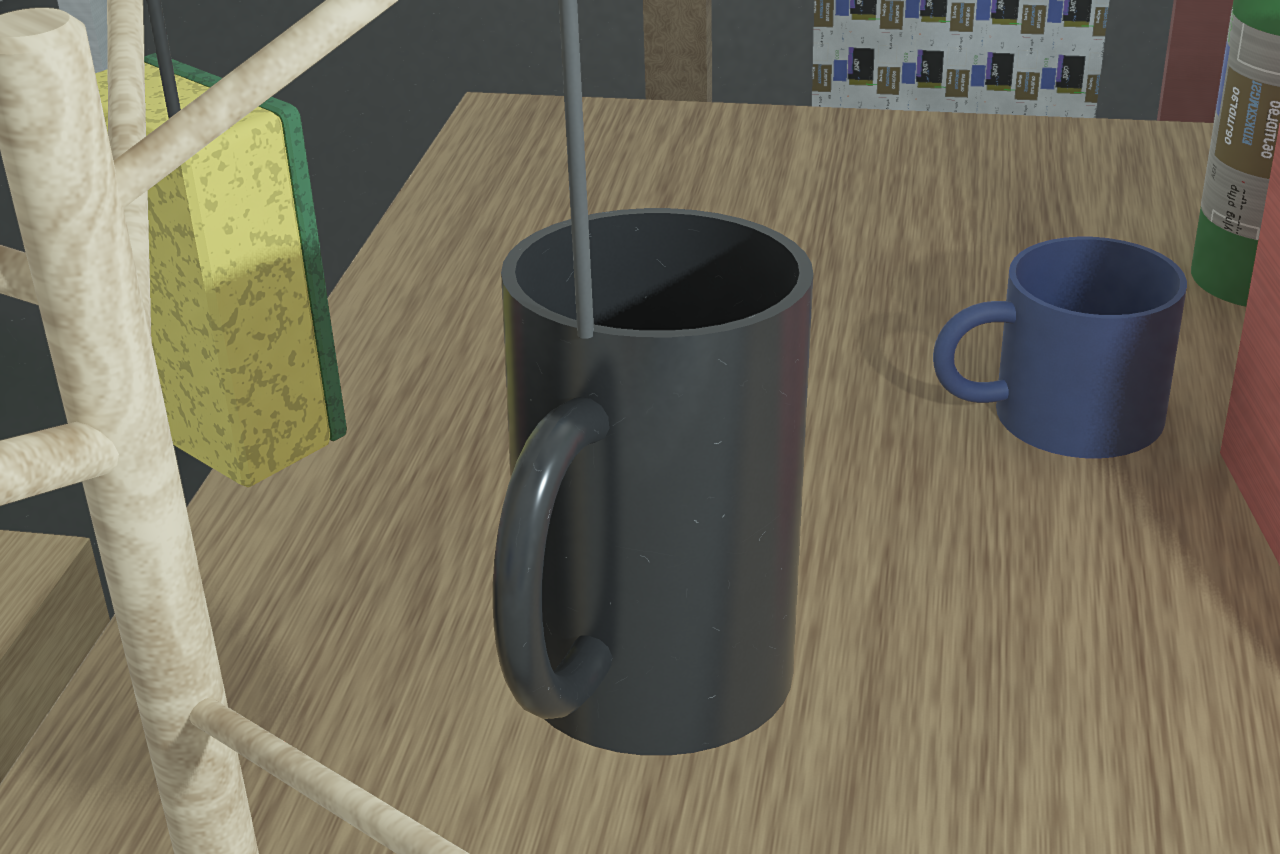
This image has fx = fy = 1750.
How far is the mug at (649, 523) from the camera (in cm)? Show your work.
True span ≈ 12.6 cm
Edge pixels: (644, 755), (658, 208)
Span in pixels = √((658 - 644)² + (755 - 208)²) = 547 px
Distance from the camera = focal length × true span / span in pixels = 1750 × 12.6 / 547 = 40.3 cm
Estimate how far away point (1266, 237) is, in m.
0.754
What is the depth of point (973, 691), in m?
0.691
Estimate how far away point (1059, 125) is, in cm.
114.8
